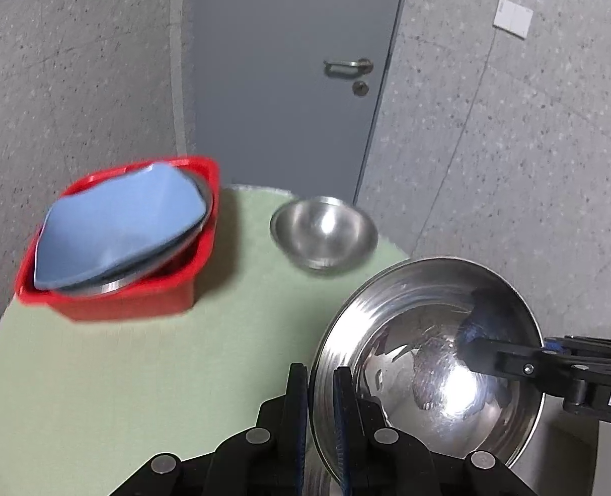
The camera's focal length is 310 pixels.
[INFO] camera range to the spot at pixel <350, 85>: 96.0 cm
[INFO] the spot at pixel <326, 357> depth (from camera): 13.5 cm
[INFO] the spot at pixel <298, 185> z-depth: 135.9 cm
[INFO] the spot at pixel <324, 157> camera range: 120.2 cm
